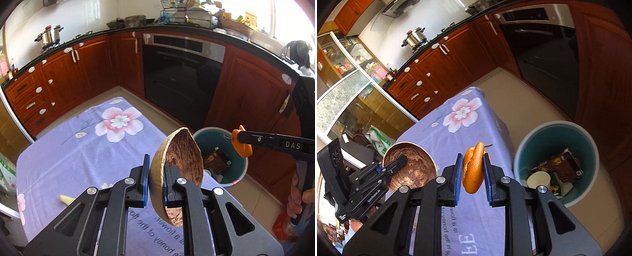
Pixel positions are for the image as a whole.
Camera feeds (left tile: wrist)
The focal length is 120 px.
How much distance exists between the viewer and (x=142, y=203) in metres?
0.065

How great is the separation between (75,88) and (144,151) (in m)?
1.155

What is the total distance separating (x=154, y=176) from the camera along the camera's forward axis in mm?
86

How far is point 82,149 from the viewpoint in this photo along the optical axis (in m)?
0.308

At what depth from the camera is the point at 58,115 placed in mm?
1004

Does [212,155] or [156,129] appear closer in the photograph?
[156,129]

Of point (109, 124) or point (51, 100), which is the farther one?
point (51, 100)

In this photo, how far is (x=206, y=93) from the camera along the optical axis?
0.606 metres

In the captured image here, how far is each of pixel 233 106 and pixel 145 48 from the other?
2.306 feet

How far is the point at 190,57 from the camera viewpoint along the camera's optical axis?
0.546m

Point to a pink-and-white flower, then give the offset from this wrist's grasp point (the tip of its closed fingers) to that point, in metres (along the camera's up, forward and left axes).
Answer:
(119,123), offset (0.049, 0.247, 0.110)

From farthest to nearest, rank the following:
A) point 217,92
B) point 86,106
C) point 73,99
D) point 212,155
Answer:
1. point 86,106
2. point 73,99
3. point 217,92
4. point 212,155

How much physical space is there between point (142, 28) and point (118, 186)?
0.918 metres

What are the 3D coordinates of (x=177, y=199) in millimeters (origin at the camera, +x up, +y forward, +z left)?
(-45, 65, -15)

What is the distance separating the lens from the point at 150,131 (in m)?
0.353

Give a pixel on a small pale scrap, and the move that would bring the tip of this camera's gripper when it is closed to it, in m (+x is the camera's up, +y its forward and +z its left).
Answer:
(66, 199), offset (-0.133, 0.059, 0.205)

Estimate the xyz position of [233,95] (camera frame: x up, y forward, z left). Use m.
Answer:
(0.157, 0.485, -0.389)

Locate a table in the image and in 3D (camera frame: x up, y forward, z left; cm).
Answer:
(59, 157), at (-9.3, 28.1, 29.2)

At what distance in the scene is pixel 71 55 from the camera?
77.9 centimetres

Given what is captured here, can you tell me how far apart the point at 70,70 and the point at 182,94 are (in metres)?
1.048
